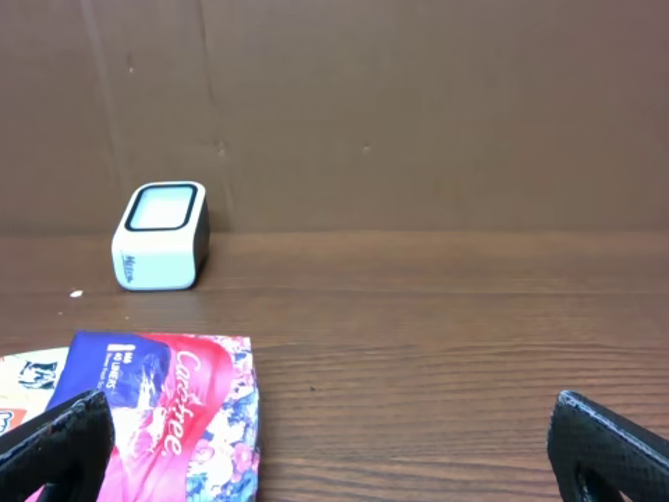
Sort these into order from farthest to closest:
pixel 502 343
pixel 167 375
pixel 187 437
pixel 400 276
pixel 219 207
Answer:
1. pixel 219 207
2. pixel 400 276
3. pixel 502 343
4. pixel 167 375
5. pixel 187 437

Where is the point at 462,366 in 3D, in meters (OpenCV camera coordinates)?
(0.107, 0.097, 0.382)

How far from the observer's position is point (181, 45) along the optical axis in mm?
550

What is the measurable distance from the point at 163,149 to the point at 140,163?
1.65 inches

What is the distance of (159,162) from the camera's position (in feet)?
2.023

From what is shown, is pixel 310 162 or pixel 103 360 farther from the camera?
pixel 310 162

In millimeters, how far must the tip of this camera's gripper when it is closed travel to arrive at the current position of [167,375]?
209

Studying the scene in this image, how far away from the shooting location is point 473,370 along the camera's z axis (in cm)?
37.8

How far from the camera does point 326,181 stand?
62.0 centimetres

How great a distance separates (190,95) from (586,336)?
52.5 cm

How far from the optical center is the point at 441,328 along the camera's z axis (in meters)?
0.432

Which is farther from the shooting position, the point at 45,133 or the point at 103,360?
the point at 45,133

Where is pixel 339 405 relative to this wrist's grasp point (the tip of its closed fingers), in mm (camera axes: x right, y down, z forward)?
(5, 83, 250)

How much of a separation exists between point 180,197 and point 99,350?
0.940 ft

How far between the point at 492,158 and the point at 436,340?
29.7 centimetres

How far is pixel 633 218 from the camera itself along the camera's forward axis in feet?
2.057

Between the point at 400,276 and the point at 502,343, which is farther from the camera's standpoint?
the point at 400,276

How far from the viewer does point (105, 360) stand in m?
0.276

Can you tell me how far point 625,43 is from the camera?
1.743ft

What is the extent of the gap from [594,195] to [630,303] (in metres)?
0.204

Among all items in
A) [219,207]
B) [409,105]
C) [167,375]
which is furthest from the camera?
[219,207]

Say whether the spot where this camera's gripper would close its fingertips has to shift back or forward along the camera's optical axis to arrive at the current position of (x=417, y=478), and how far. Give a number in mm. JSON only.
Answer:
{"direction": "forward", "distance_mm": 192}

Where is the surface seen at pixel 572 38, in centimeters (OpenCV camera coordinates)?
(28.0, -25.0, 53.1)

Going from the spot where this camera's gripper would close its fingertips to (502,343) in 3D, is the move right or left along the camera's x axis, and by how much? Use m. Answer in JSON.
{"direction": "right", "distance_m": 0.153}

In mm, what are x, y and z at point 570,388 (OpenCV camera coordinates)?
(186, 108, 357)

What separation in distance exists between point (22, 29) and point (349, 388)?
1.916 ft

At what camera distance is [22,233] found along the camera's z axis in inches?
26.22
